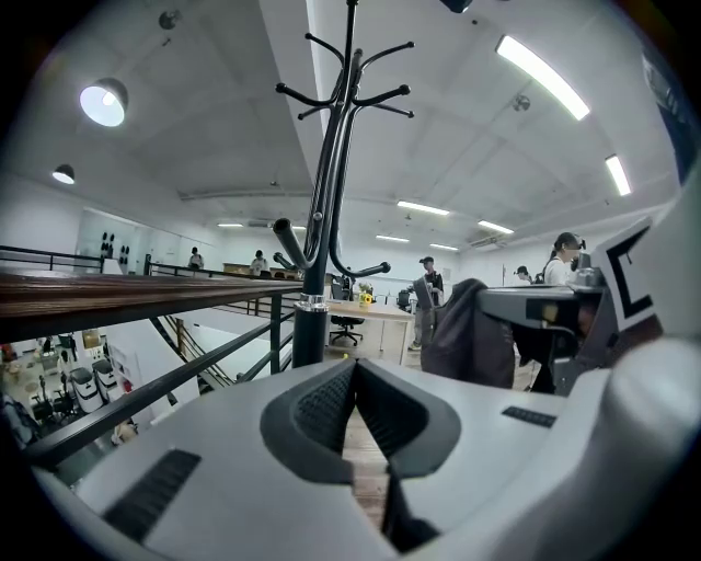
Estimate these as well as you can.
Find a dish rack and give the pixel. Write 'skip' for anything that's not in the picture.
skip

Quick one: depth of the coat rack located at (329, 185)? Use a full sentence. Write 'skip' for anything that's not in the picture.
The camera is separated from the coat rack located at (329, 185) by 0.226 m.

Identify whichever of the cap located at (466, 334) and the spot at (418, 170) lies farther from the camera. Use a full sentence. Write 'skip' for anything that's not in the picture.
Measured from the camera, the farther of the cap located at (466, 334) and the spot at (418, 170) is the spot at (418, 170).

